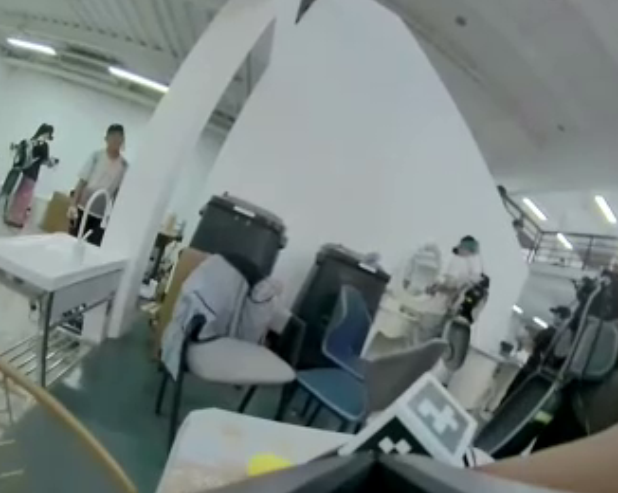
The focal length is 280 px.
The distance from the camera to the point at (120, 355) is 1.5m.
The point at (120, 355) and the point at (601, 241) are 8.2m apart.
The estimated depth of the point at (412, 285) from the camera is 2.9m.
Of the point at (586, 258) and the point at (463, 160), the one nearer the lens is the point at (463, 160).
